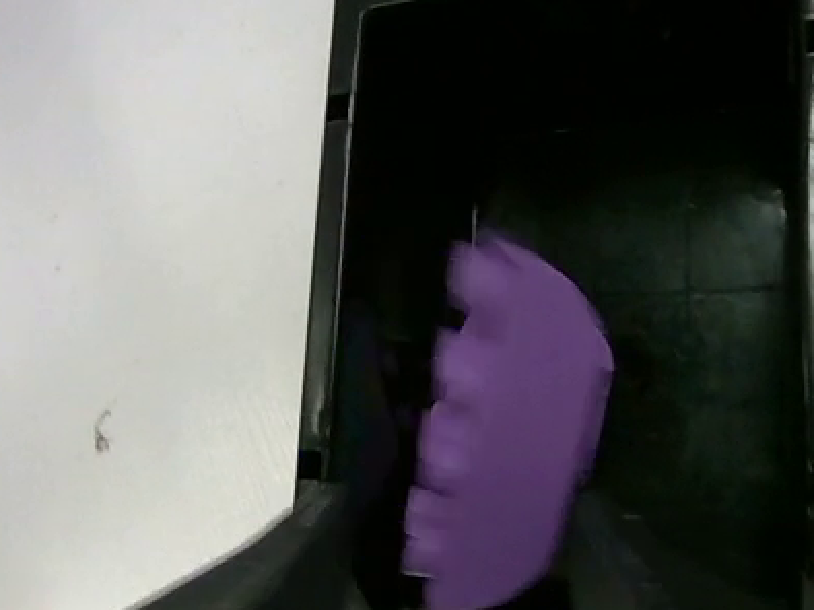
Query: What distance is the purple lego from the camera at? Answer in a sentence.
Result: The depth of the purple lego is 0.143 m.
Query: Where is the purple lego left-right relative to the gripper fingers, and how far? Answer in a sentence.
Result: Compared with the fingertips, the purple lego sits off to the side by 0.010 m to the right.
